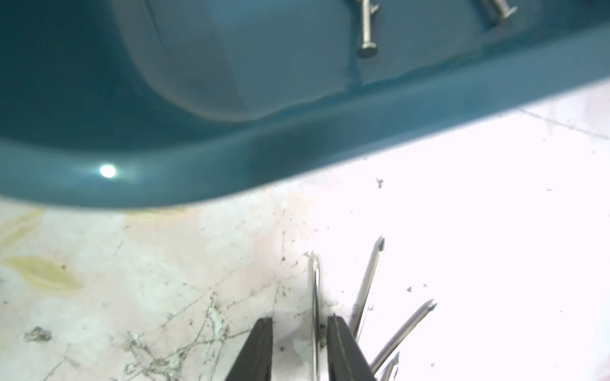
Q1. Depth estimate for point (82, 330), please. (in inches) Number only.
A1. 3.6

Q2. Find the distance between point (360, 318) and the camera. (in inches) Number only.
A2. 3.9

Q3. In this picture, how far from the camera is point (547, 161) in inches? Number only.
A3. 3.9

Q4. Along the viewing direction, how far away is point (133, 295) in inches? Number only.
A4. 3.6

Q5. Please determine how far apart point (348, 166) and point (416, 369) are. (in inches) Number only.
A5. 3.4

